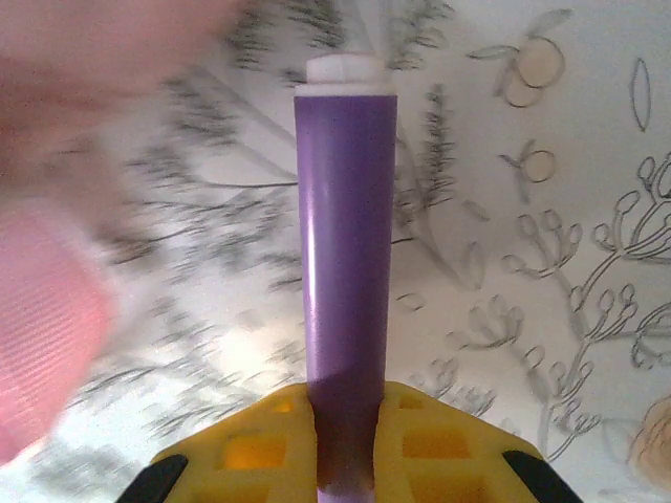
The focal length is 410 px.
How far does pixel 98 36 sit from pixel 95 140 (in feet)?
0.070

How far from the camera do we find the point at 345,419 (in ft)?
0.256

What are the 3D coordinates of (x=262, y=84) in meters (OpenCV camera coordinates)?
(-0.016, -0.035, 0.085)

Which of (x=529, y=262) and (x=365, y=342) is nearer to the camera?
(x=365, y=342)

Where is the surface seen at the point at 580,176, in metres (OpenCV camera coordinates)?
(0.052, -0.016, 0.087)

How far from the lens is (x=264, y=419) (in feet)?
0.245

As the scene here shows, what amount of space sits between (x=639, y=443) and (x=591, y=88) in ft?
0.306

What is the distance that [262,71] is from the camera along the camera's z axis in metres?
0.084

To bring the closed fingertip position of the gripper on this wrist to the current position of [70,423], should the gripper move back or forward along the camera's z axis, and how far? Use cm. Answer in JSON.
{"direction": "forward", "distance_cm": 2.3}

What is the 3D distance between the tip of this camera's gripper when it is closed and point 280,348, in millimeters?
22

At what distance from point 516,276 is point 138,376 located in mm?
101

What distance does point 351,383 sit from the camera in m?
0.076

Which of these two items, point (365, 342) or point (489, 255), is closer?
point (365, 342)

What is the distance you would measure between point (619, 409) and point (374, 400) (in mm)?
72

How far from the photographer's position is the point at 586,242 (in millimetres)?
92

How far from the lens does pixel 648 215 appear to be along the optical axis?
3.50 inches

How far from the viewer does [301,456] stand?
0.063 meters

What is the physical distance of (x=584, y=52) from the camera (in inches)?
3.13

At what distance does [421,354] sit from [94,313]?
0.268 ft

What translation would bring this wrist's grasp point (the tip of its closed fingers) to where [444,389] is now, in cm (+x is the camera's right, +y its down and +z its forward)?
(2.6, 0.0, 1.3)

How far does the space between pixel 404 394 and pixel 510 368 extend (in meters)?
0.035

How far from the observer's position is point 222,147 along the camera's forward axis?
0.292 feet

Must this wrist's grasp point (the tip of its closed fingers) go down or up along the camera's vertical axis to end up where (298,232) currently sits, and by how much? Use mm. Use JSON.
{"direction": "up", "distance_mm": 40}

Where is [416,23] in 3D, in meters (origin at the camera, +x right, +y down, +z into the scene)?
(0.015, -0.045, 0.080)
